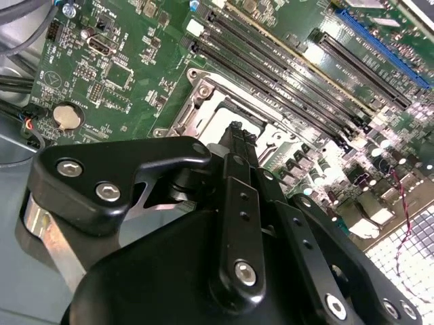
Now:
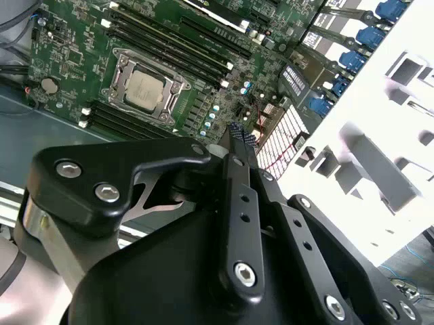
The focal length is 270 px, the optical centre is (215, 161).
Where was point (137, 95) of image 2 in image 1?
hidden
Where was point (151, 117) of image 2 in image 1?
hidden
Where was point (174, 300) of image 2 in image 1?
on the gripper
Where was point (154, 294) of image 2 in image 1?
on the gripper
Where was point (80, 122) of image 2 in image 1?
hidden
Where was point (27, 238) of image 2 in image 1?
on the gripper
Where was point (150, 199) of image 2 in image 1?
on the gripper
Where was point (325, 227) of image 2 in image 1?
on the gripper
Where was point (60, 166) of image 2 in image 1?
on the gripper
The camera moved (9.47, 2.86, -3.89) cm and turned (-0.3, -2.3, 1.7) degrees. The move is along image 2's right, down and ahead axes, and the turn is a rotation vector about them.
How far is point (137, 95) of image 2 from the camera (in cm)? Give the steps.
In image 1: hidden, so can't triangulate
Depth by eye ≈ 24.8 cm
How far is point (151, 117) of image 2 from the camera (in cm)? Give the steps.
In image 1: hidden, so can't triangulate
Depth by eye ≈ 26.0 cm
